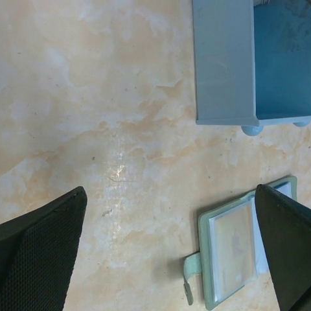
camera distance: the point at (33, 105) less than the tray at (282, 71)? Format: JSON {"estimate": true}
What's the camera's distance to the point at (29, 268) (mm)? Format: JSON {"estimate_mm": 90}
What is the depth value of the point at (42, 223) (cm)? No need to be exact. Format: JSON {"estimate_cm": 10}
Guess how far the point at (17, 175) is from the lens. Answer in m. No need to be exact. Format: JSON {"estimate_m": 0.19}
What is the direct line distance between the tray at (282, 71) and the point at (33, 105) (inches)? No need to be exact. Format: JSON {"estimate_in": 8}
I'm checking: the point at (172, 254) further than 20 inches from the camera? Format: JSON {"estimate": false}
